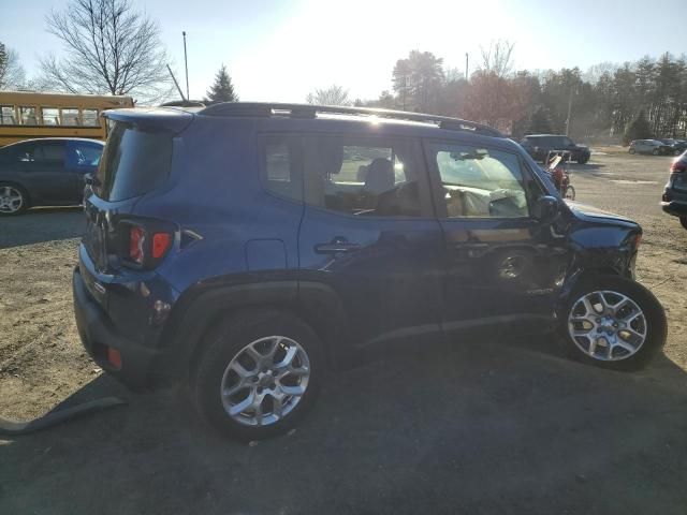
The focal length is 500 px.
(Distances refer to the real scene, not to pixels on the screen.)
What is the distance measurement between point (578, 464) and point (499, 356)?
1332mm

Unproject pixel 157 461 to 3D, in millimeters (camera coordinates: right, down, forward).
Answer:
(-993, 1090, 2664)

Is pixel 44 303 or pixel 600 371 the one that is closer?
pixel 600 371

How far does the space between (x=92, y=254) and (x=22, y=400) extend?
3.79ft

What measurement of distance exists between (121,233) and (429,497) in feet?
6.62

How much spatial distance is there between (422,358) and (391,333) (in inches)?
38.2

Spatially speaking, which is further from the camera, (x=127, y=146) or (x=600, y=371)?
(x=600, y=371)

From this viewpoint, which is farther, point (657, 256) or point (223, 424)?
point (657, 256)

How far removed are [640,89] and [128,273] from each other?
259 ft

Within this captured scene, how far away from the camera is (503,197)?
352cm

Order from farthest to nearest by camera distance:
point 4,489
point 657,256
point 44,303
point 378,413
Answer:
1. point 657,256
2. point 44,303
3. point 378,413
4. point 4,489

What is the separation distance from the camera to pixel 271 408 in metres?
2.88

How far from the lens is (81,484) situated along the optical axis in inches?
97.3

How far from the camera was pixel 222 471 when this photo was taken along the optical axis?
102 inches

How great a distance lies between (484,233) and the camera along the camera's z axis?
3291mm

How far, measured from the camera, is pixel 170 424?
3008 mm

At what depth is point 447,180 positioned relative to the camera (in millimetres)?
3238

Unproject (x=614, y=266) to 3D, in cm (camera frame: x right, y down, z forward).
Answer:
(211, 7, 389)

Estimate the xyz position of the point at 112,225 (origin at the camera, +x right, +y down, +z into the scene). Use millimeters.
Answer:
(-1196, -164, 2584)

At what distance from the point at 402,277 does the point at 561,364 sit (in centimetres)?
174

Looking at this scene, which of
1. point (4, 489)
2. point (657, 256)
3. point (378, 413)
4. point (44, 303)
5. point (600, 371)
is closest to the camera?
point (4, 489)

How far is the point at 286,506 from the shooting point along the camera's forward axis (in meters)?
2.37

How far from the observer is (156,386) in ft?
8.52
